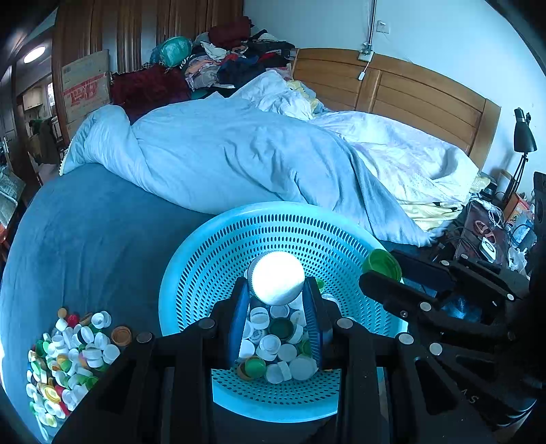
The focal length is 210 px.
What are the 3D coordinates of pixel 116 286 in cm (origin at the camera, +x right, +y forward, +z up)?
(-34.0, 34.8, -11.9)

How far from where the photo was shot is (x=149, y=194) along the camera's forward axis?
0.591 m

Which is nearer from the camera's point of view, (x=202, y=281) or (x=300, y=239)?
(x=202, y=281)

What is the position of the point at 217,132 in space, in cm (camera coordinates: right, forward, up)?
(-22.1, 73.4, 38.7)

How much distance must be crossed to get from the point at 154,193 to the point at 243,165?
0.277m

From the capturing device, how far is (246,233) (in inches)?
15.73

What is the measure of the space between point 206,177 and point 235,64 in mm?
1175

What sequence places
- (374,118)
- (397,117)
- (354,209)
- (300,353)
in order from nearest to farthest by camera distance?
1. (300,353)
2. (354,209)
3. (374,118)
4. (397,117)

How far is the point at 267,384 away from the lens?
0.250m

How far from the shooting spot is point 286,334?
0.304 metres

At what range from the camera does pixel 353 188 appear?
0.509 meters

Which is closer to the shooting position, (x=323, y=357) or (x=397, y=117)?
(x=323, y=357)

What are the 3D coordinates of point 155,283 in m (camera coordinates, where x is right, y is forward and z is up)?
(-0.241, 0.372, -0.106)

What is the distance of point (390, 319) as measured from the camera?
0.253 meters

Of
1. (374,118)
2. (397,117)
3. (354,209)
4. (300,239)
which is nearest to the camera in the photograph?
(300,239)

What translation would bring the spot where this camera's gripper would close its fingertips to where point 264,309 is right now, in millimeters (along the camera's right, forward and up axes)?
(-14, 200, -95)

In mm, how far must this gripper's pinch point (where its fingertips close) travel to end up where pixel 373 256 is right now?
73

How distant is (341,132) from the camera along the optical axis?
0.721 meters

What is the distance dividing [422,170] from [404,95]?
594 millimetres

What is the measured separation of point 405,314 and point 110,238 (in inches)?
24.48

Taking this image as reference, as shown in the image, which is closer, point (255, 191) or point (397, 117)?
point (255, 191)

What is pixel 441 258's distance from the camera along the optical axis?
0.398 metres

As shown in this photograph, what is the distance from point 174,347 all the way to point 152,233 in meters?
0.492

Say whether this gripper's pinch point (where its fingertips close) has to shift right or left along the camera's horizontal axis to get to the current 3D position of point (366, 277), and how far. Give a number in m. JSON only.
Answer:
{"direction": "right", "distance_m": 0.059}

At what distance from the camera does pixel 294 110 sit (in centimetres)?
87.6

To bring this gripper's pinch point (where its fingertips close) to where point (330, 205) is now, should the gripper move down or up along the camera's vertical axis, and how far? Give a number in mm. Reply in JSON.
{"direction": "up", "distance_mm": 97}

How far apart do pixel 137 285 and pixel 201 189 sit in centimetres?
30.8
